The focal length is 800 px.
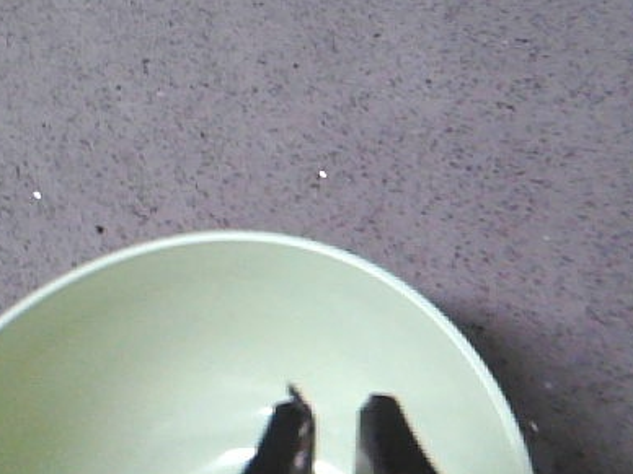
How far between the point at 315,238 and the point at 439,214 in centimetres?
5.9

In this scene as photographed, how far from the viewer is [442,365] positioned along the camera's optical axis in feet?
0.794

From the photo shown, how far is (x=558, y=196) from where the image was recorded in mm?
369

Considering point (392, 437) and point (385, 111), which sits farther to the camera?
point (385, 111)

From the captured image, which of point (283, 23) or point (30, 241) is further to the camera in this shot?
point (283, 23)

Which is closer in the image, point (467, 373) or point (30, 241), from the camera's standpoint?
point (467, 373)

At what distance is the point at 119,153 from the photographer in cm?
43.1

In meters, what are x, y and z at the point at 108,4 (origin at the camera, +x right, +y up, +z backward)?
(-0.131, 0.147, -0.507)

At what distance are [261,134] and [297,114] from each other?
22mm

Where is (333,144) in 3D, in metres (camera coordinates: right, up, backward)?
(0.009, 0.048, -0.408)

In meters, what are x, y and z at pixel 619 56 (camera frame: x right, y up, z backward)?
(0.155, 0.093, -0.410)

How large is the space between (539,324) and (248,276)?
0.438 ft

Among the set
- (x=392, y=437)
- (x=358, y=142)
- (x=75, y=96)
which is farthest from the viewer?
(x=75, y=96)

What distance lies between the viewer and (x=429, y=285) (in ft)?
1.161

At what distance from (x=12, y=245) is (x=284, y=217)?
5.54 inches

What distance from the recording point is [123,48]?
480 mm

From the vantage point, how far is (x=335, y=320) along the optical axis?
274 mm

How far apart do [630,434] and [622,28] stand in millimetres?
222

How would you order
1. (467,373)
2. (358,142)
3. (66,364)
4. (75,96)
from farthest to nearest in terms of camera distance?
(75,96)
(358,142)
(66,364)
(467,373)

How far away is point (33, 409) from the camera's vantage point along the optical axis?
0.280 metres

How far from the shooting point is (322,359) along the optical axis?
29.1cm

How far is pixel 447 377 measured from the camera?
0.243 metres

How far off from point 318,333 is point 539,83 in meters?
0.203
